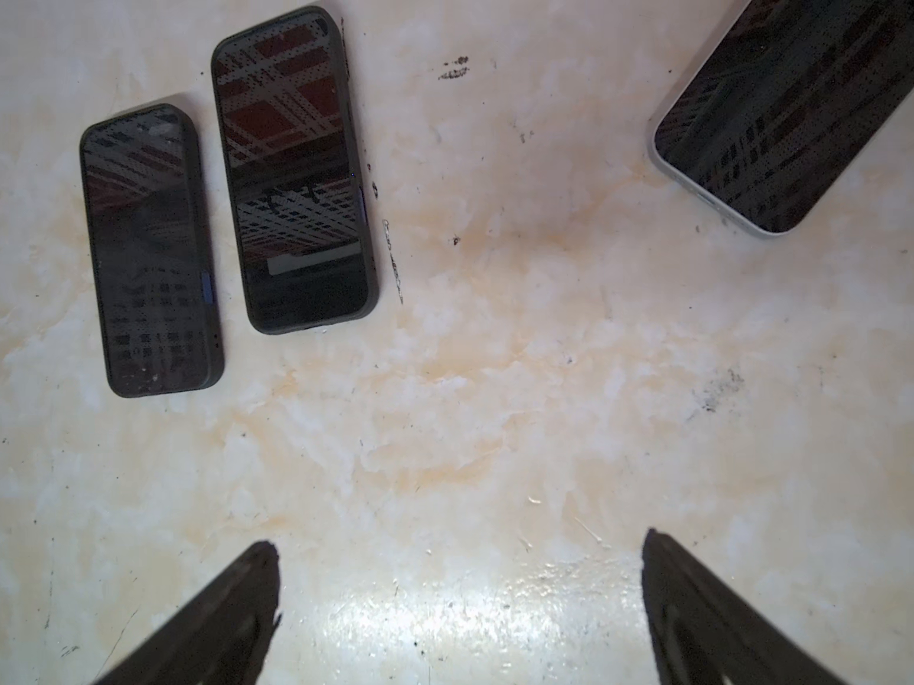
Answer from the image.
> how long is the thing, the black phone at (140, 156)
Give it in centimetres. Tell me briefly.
Roughly 15.0 centimetres.
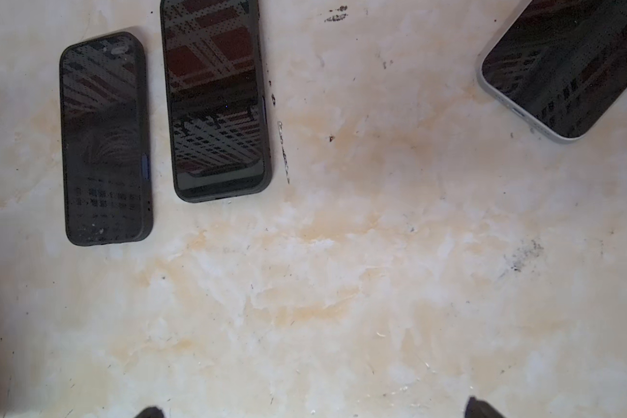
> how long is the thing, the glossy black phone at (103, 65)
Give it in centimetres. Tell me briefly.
Roughly 15.0 centimetres.
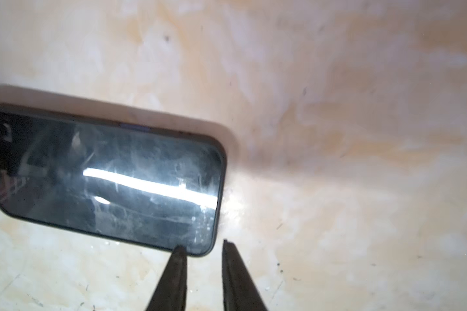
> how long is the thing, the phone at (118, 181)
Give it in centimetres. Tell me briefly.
Roughly 14.2 centimetres.
